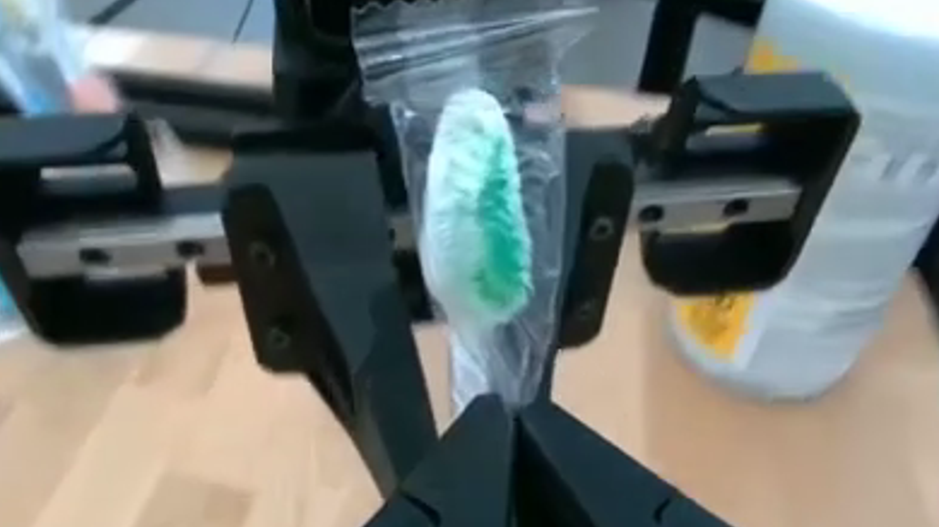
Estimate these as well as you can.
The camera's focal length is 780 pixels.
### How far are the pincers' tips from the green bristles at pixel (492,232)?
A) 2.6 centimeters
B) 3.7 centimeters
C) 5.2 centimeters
A)

